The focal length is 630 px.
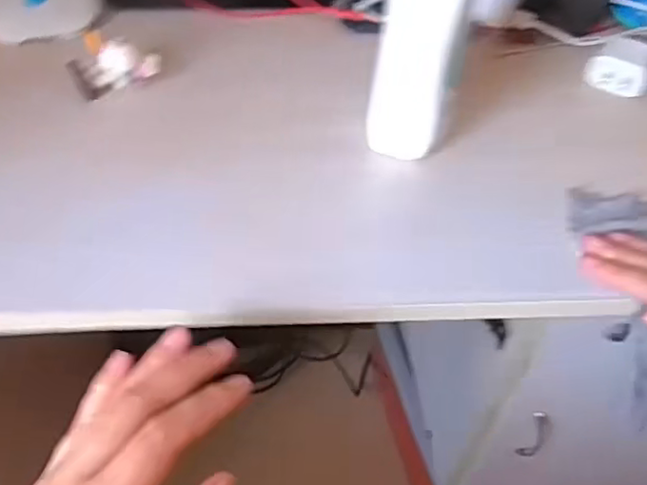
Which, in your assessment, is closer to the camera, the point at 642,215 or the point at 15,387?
the point at 642,215

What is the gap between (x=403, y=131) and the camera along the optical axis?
42.8 cm

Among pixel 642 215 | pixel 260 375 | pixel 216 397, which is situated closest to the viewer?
pixel 216 397

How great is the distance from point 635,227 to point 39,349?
0.452 meters

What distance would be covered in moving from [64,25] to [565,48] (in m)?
0.438

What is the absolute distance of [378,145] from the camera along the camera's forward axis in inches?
17.46

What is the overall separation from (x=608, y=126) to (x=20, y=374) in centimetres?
53.5

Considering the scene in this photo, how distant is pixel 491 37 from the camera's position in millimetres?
564

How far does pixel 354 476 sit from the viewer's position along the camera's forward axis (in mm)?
1147

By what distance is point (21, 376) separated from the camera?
509 mm

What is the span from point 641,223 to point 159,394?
0.313 m

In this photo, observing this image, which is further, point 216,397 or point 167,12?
point 167,12

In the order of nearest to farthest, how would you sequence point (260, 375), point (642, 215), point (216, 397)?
point (216, 397) < point (642, 215) < point (260, 375)

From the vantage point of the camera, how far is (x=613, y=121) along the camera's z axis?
1.800 ft

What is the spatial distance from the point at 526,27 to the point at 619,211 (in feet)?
0.709

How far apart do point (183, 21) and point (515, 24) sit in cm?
29.9

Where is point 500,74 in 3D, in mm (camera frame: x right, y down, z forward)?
(158, -154, 572)

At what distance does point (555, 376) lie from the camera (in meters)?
0.528

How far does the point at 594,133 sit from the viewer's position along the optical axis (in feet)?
1.828

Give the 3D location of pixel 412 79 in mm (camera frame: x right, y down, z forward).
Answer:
(55, -105, 397)

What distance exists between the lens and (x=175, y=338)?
312 millimetres

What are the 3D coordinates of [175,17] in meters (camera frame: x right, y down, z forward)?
(-0.139, -0.209, 0.555)
